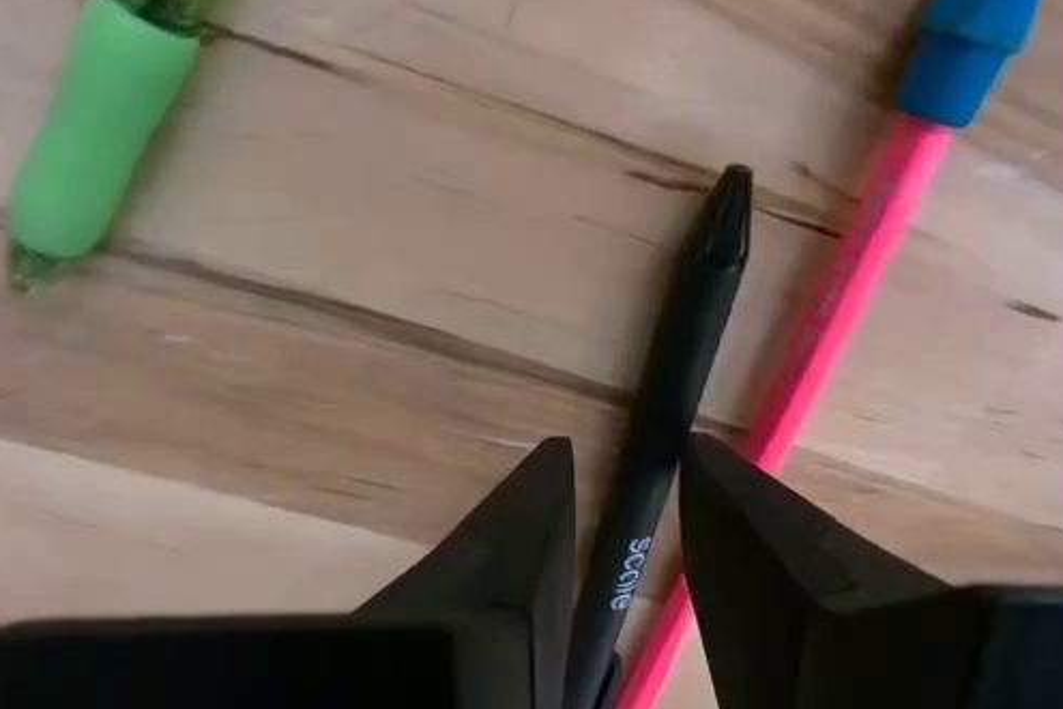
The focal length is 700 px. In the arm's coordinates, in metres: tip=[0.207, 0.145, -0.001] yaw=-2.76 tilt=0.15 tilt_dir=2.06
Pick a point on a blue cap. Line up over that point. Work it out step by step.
Blue cap: pixel (960, 56)
Going straight down, the gripper lands at: (617, 425)
Gap right in the image ≈ 0.041 m
Gap up in the image ≈ 0.059 m
Image right, in the arm's axes = (cos(yaw), sin(yaw)) = (cos(-2.76), sin(-2.76)) = (-0.928, -0.372)
Image up, in the arm's axes = (-sin(yaw), cos(yaw)) = (0.372, -0.928)
Move = gap right × image right + gap up × image up = 0.041 × (-0.928, -0.372) + 0.059 × (0.372, -0.928) = (-0.016, -0.070) m
New position = tip + move = (0.207, 0.145) + (-0.016, -0.070) = (0.191, 0.075) m
Distance to move = √((-0.016)² + (-0.070)²) = 0.072 m
Lined up already (within 0.02 m)? 0.072 ≥ 0.02, so no
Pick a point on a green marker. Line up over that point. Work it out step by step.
Green marker: pixel (99, 114)
Going straight down, the gripper lands at: (617, 425)
Gap right in the image ≈ -0.066 m
Gap up in the image ≈ 0.053 m
Image right, in the arm's axes = (cos(yaw), sin(yaw)) = (cos(-2.76), sin(-2.76)) = (-0.928, -0.372)
Image up, in the arm's axes = (-sin(yaw), cos(yaw)) = (0.372, -0.928)
Move = gap right × image right + gap up × image up = -0.066 × (-0.928, -0.372) + 0.053 × (0.372, -0.928) = (0.081, -0.025) m
New position = tip + move = (0.207, 0.145) + (0.081, -0.025) = (0.288, 0.120) m
Distance to move = √(0.081² + (-0.025)²) = 0.085 m
Lined up already (within 0.02 m)? 0.085 ≥ 0.02, so no
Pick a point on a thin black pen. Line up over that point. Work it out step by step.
Thin black pen: pixel (671, 394)
Going straight down, the gripper lands at: (617, 425)
Gap right in the image ≈ 0.008 m
Gap up in the image ≈ 0.009 m
Image right, in the arm's axes = (cos(yaw), sin(yaw)) = (cos(-2.76), sin(-2.76)) = (-0.928, -0.372)
Image up, in the arm's axes = (-sin(yaw), cos(yaw)) = (0.372, -0.928)
Move = gap right × image right + gap up × image up = 0.008 × (-0.928, -0.372) + 0.009 × (0.372, -0.928) = (-0.004, -0.011) m
New position = tip + move = (0.207, 0.145) + (-0.004, -0.011) = (0.203, 0.134) m
Distance to move = √((-0.004)² + (-0.011)²) = 0.012 m
Lined up already (within 0.02 m)? 0.012 < 0.02, so yes
